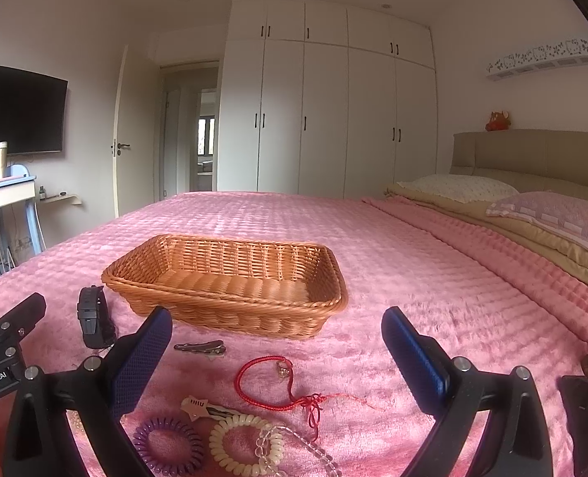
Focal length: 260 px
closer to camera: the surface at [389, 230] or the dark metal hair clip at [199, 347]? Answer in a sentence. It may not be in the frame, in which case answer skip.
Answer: When the surface at [389, 230] and the dark metal hair clip at [199, 347] are compared by distance to the camera, the closer is the dark metal hair clip at [199, 347].
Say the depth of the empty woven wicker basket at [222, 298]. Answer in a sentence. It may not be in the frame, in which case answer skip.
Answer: The empty woven wicker basket at [222, 298] appears at a camera distance of 23.5 cm.
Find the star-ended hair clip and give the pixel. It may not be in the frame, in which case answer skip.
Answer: [200, 408]
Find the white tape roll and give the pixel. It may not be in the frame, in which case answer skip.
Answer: skip
